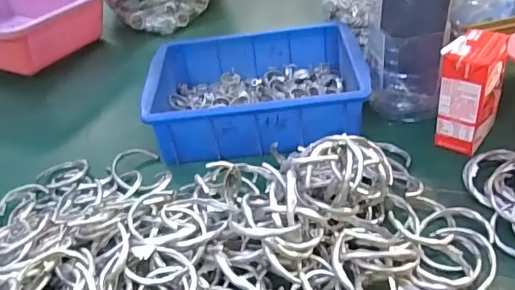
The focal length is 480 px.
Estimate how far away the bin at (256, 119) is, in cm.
57.6
